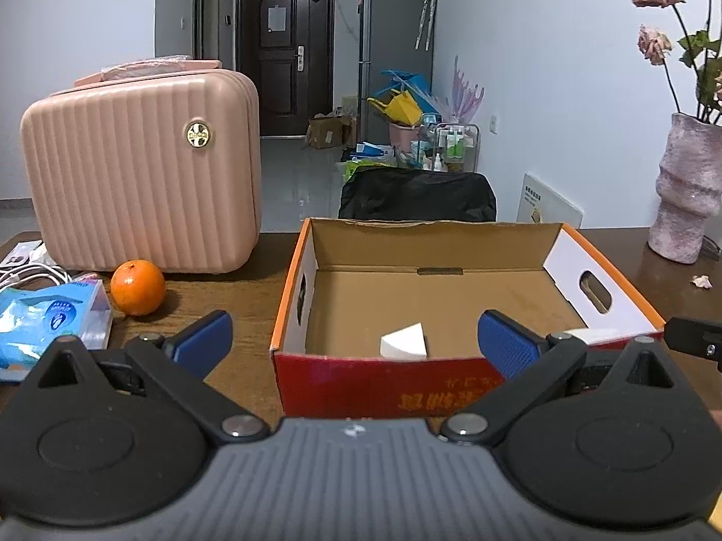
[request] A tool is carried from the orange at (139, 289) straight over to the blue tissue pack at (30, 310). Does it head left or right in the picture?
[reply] left
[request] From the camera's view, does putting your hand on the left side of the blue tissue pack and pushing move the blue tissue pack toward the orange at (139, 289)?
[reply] yes
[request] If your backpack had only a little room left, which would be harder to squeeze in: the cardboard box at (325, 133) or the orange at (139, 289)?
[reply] the cardboard box
